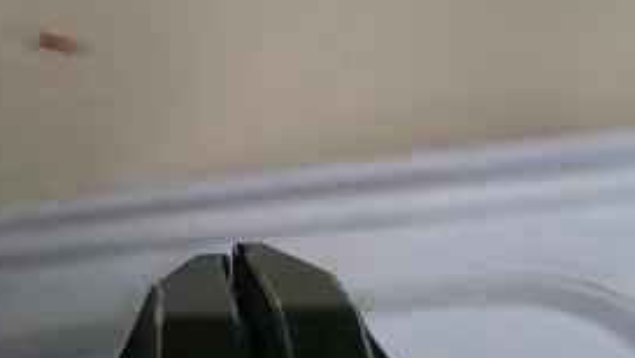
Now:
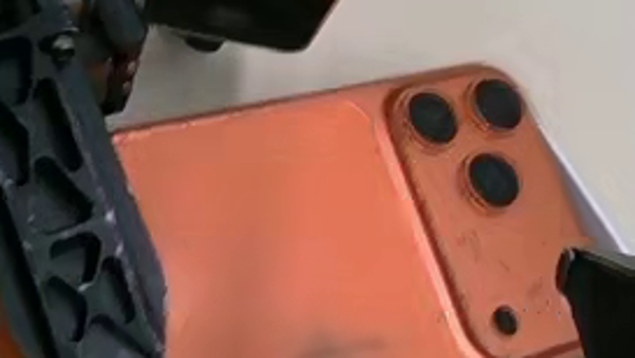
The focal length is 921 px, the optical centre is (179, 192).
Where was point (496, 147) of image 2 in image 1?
moved
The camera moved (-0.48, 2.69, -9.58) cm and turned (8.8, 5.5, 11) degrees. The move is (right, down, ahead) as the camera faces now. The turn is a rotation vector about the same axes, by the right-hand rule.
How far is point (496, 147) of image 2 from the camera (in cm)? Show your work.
Same point in image 1: it moved, so can't triangulate
Depth ≈ 20.9 cm
